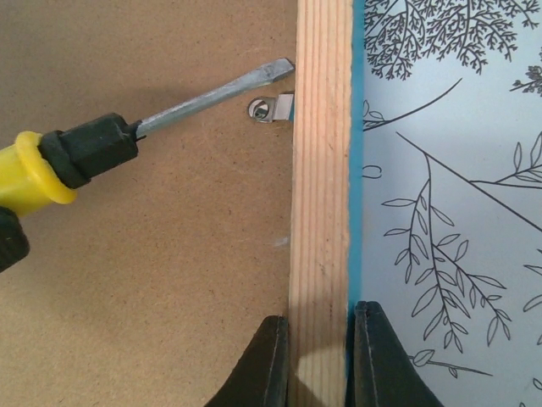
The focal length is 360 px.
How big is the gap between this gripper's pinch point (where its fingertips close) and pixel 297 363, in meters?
0.030

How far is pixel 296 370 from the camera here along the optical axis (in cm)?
6.3

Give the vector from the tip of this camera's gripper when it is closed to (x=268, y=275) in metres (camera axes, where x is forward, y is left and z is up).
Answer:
(0.007, 0.009, 0.015)

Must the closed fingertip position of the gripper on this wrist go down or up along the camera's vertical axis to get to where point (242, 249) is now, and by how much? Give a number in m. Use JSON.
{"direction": "up", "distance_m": 0.022}

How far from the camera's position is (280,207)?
0.103 metres

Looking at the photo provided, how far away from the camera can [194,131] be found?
116mm

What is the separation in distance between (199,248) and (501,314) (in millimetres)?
84

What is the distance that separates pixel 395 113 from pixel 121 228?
9.4 centimetres

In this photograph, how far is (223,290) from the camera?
4.19 inches

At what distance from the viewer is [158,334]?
113 millimetres

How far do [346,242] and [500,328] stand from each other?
4.6 cm

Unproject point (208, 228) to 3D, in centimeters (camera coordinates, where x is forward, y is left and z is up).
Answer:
(11.0, 1.8, -0.7)

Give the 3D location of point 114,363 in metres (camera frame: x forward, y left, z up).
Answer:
(0.118, 0.050, -0.051)

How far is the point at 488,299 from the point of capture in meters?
0.089

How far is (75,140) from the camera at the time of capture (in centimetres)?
9.1

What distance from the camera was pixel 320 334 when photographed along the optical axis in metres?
0.077

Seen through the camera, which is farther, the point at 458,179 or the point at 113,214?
the point at 113,214

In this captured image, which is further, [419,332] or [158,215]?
[158,215]

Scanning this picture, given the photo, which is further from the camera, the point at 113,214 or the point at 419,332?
the point at 113,214

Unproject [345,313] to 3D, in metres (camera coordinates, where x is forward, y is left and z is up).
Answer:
(0.083, -0.017, -0.025)

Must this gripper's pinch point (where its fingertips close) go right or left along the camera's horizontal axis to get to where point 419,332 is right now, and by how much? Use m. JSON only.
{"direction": "right", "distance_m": 0.031}

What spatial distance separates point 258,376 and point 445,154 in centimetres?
7.4

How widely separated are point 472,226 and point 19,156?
0.112m

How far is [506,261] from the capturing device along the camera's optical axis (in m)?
0.088

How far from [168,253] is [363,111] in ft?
0.241
